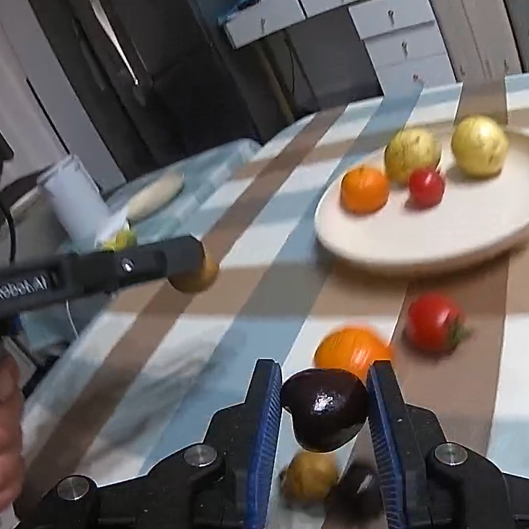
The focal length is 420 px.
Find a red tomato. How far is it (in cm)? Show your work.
Location: (434, 319)
Edges: (413, 345), (455, 303)
Apparent size = sqrt((455 - 413)**2 + (345 - 303)**2) = 59 px
Physical size ~ 3.2 cm
Distance from the camera = focal length * physical size / apparent size = 420 * 3.2 / 59 = 22.8 cm
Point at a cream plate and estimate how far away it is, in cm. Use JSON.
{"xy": [480, 219], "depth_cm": 29.8}
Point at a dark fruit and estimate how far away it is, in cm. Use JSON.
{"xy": [327, 400], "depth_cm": 11.1}
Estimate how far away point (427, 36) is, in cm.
165.1
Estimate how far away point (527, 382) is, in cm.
18.6
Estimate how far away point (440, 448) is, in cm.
7.9
